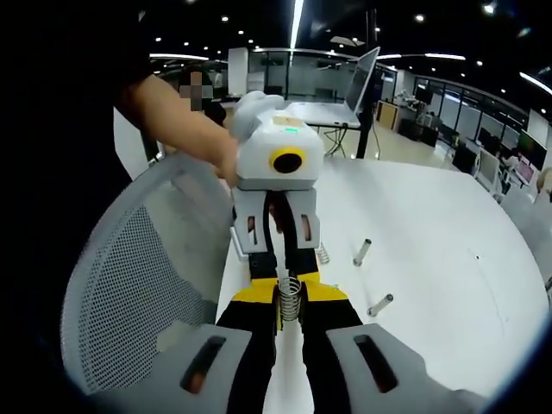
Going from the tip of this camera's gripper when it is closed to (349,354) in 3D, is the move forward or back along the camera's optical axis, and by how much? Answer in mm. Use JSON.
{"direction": "back", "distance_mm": 84}

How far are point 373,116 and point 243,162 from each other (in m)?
0.672

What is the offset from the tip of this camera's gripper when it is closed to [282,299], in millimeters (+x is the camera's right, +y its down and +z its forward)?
(-5, 5, -11)

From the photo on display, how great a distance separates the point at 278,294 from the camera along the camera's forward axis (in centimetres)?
11.2

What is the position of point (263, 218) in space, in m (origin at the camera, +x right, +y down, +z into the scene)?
(-0.018, 0.014, 0.162)

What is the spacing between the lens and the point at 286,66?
4418 millimetres

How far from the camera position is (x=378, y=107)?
454.2 centimetres

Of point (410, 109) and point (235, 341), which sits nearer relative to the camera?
point (235, 341)

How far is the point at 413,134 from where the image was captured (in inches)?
149.73

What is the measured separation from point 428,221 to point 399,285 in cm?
23.3

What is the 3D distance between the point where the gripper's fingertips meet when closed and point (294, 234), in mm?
52

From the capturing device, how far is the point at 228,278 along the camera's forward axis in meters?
0.261

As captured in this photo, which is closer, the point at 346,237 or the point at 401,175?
the point at 346,237

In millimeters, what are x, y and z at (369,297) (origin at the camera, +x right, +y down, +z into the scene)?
(132, 146, 231)

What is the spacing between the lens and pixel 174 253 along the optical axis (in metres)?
0.223

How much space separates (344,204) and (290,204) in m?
0.277

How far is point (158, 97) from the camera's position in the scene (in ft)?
0.643

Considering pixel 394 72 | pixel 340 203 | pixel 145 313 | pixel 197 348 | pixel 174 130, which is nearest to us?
pixel 197 348

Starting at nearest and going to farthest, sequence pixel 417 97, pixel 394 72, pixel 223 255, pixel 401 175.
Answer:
pixel 223 255
pixel 401 175
pixel 417 97
pixel 394 72

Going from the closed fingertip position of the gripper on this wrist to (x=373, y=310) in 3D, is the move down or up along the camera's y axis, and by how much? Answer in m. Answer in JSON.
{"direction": "down", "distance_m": 0.088}

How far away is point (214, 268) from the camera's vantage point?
11.14 inches

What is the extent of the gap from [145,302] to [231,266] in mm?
156

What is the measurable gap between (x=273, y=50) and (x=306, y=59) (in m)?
1.047

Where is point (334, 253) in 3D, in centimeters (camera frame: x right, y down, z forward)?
(8.9, 8.8, 30.5)

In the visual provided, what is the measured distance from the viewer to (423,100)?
10.643 ft

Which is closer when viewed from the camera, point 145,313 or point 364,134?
point 145,313

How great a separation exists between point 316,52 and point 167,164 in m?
5.985
